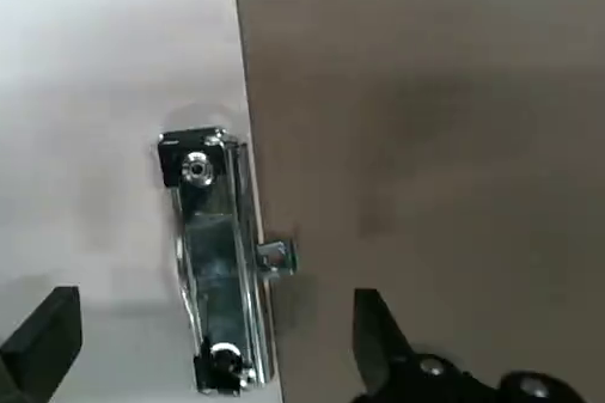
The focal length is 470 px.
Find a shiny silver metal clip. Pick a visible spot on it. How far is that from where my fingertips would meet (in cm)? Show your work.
Where the fingertips would meet: pixel (220, 296), depth ~ 15.6 cm
Shiny silver metal clip: pixel (215, 258), depth ~ 15.4 cm
Forward = object depth - fingertip depth = 15.4 - 15.6 = -0.2 cm
Right of the fingertips ~ -0.1 cm
Down from the fingertips ~ -1.3 cm
Straight-line distance = sqrt(forward**2 + right**2 + down**2) = sqrt((-0.2)**2 + (-0.1)**2 + (-1.3)**2) = 1.3 cm
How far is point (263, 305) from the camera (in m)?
0.162
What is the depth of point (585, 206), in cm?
15.6
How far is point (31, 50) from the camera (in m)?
0.145
